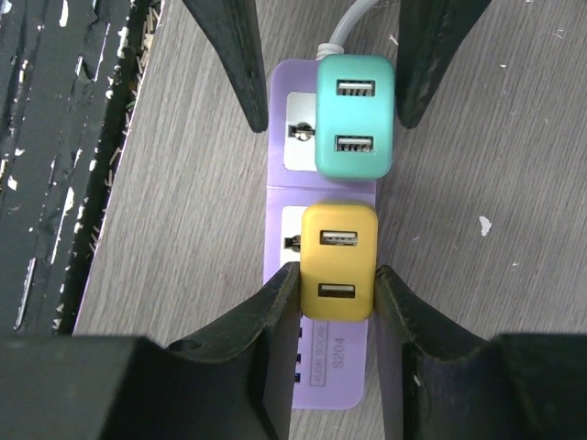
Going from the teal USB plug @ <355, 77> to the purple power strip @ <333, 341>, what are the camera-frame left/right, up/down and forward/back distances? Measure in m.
left: 0.008, down: 0.098 and forward: 0.054
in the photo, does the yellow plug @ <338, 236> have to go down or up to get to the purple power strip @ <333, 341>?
down
